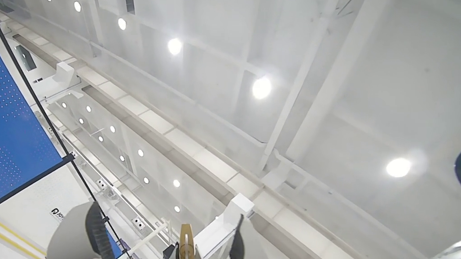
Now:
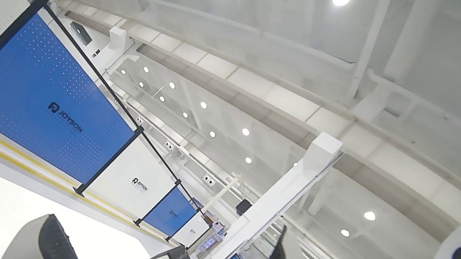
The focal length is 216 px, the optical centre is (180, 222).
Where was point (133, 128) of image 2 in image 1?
[63, 155]
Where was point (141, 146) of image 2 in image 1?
[69, 175]
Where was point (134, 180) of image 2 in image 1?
[54, 211]
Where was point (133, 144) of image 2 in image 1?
[59, 171]
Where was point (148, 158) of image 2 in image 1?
[75, 190]
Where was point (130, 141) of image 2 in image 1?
[56, 167]
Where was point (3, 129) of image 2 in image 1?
out of view
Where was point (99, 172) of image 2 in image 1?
[10, 195]
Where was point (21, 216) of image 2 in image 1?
out of view
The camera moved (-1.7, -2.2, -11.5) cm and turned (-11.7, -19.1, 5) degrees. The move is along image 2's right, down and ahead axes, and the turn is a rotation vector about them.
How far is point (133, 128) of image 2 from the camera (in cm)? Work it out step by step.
Same point in image 1: (63, 155)
Lens distortion: small
With the camera's turn undone = (63, 155) rotated by (11.7, 19.1, -5) degrees = (132, 121)
Shift in y = 121 - 128 = -7 px, too small to triangulate
Depth ≈ 256.4 cm
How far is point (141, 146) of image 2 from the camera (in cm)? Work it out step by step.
Same point in image 1: (69, 175)
Lens distortion: small
With the camera's turn undone = (69, 175) rotated by (11.7, 19.1, -5) degrees = (140, 140)
Shift in y = 140 - 146 = -6 px, too small to triangulate
Depth ≈ 281.2 cm
